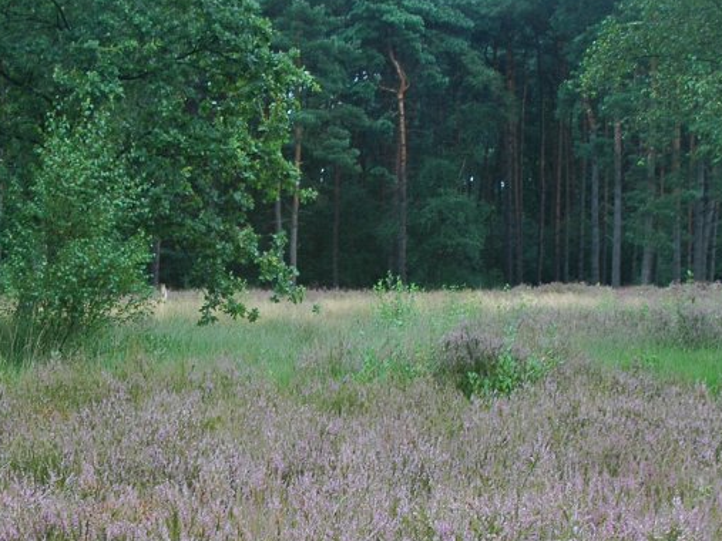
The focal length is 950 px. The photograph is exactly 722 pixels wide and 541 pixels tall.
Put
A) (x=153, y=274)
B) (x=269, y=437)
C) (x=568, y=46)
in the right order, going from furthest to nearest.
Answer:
1. (x=568, y=46)
2. (x=153, y=274)
3. (x=269, y=437)

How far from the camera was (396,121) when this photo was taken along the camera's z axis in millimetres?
50462

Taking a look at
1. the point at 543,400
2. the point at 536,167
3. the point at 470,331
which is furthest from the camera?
the point at 536,167

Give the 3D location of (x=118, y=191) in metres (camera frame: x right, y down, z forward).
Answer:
(-3.18, -1.04, 12.35)

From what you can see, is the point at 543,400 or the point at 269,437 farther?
the point at 543,400

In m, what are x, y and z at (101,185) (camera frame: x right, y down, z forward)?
(-3.39, -1.12, 12.31)

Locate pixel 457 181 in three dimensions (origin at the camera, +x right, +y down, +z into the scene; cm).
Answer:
(494, -459, 5175)

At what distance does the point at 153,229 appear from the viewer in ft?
49.4

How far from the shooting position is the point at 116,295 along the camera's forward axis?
452 inches

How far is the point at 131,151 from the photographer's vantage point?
14.4m

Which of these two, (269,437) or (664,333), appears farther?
(664,333)

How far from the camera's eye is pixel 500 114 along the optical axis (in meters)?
51.2

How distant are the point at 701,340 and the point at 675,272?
3259cm

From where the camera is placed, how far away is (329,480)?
16.7ft

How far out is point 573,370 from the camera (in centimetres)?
1019

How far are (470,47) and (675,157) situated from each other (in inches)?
441

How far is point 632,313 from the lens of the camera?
63.2 ft

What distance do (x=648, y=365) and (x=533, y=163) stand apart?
1861 inches

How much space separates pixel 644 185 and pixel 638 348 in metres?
37.4

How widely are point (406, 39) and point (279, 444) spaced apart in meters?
41.6

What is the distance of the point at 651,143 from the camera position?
32.8 m

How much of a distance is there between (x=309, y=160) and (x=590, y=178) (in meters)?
16.4

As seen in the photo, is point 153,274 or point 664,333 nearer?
point 664,333
